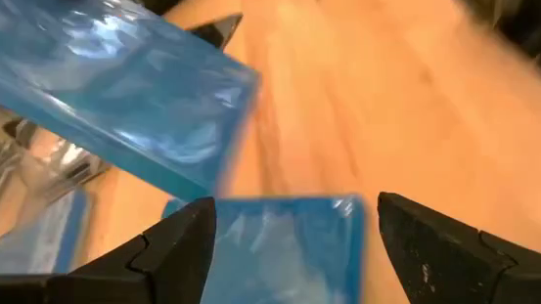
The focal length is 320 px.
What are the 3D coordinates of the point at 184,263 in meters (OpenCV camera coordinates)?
(-0.021, 0.027, 0.076)

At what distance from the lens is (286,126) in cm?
26.0

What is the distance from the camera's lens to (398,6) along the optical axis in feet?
0.860

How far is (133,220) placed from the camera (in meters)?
0.307

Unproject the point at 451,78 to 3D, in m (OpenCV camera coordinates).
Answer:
(0.116, -0.047, 0.203)

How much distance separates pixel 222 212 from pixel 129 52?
12.5cm

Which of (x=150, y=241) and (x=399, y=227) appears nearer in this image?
(x=150, y=241)

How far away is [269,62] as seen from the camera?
32.1 centimetres

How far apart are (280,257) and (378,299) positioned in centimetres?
5.8

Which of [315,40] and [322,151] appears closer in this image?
[322,151]

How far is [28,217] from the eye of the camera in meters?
0.417

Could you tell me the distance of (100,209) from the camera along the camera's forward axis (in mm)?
352

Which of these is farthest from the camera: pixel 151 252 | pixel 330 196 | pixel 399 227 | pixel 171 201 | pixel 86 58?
pixel 171 201

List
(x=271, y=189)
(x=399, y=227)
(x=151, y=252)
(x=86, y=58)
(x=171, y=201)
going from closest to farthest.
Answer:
(x=151, y=252)
(x=399, y=227)
(x=86, y=58)
(x=271, y=189)
(x=171, y=201)

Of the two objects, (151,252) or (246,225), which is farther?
(246,225)

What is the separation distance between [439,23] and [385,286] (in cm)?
18.6

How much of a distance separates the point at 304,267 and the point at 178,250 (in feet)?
0.405

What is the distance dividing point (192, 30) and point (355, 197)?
1.298ft

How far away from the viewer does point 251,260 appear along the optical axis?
20.1cm

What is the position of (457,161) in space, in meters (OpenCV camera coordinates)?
(0.103, 0.005, 0.176)

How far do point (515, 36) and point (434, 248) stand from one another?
7.12 inches

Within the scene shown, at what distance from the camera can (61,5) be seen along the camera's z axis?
0.559ft

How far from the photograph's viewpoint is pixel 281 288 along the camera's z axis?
0.181m
